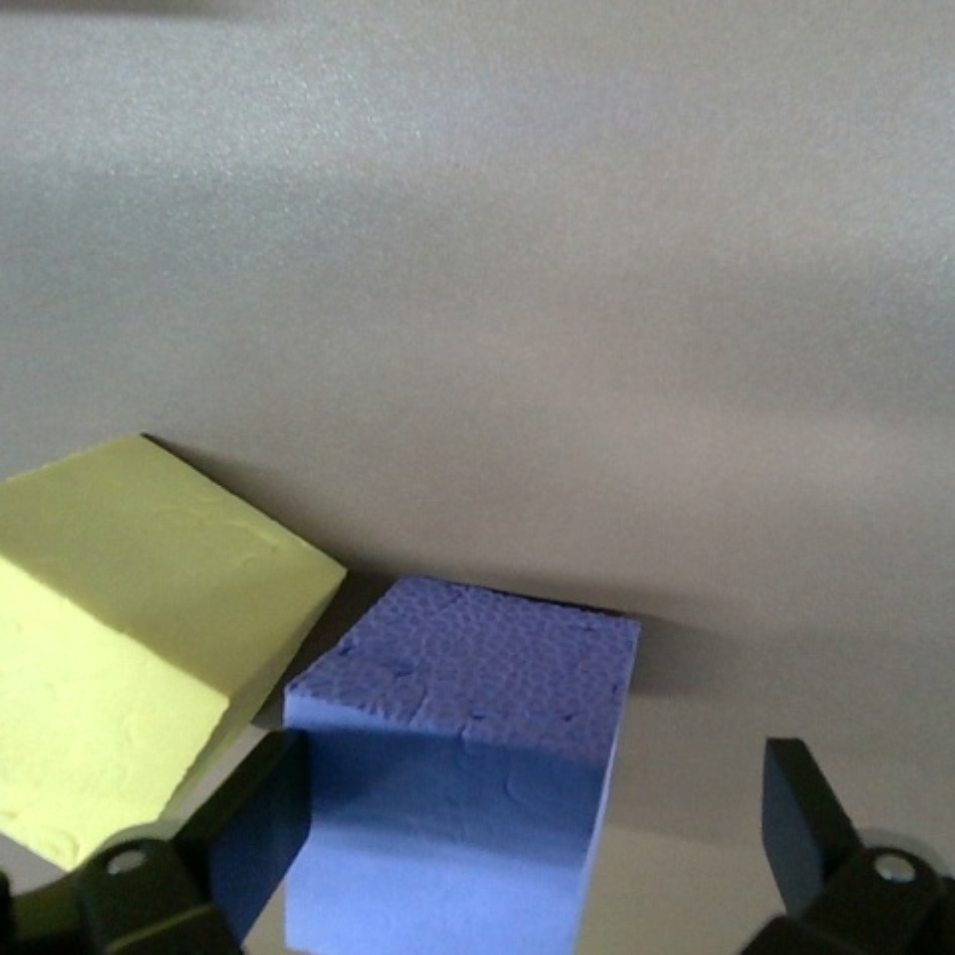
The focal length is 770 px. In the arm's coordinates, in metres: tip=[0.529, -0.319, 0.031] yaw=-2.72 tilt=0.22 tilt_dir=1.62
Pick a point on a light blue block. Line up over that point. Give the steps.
Light blue block: at (466, 764)
Spot straight below the gripper: (538, 777)
Gap right in the image ≈ -0.009 m
Gap up in the image ≈ 0.018 m
Image right, in the arm's axes = (cos(yaw), sin(yaw)) = (cos(-2.72), sin(-2.72)) = (-0.912, -0.409)
Image up, in the arm's axes = (-sin(yaw), cos(yaw)) = (0.409, -0.912)
Move = gap right × image right + gap up × image up = -0.009 × (-0.912, -0.409) + 0.018 × (0.409, -0.912) = (0.016, -0.013) m
Target = tip + move = (0.529, -0.319) + (0.016, -0.013) = (0.545, -0.332) m
Distance to move = √(0.016² + (-0.013)²) = 0.021 m
Lined up before moving (within 0.02 m)? 0.021 ≥ 0.02, so no
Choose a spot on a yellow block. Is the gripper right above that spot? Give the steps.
Yellow block: at (114, 637)
Spot straight below the gripper: (538, 777)
Gap right in the image ≈ -0.075 m
Gap up in the image ≈ 0.041 m
Image right, in the arm's axes = (cos(yaw), sin(yaw)) = (cos(-2.72), sin(-2.72)) = (-0.912, -0.409)
Image up, in the arm's axes = (-sin(yaw), cos(yaw)) = (0.409, -0.912)
Move = gap right × image right + gap up × image up = -0.075 × (-0.912, -0.409) + 0.041 × (0.409, -0.912) = (0.085, -0.007) m
Target = tip + move = (0.529, -0.319) + (0.085, -0.007) = (0.614, -0.326) m
Distance to move = √(0.085² + (-0.007)²) = 0.085 m
Lined up (within 0.02 m)? 0.085 ≥ 0.02, so no
